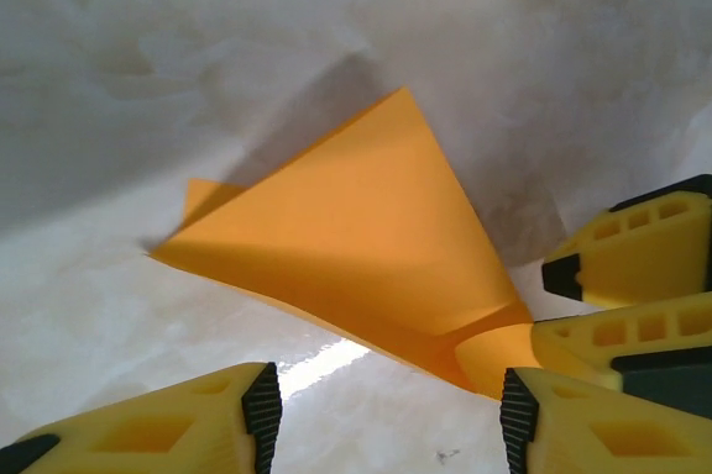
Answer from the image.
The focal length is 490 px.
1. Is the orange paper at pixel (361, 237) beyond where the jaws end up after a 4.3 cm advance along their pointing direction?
Yes
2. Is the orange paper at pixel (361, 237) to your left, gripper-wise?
Yes
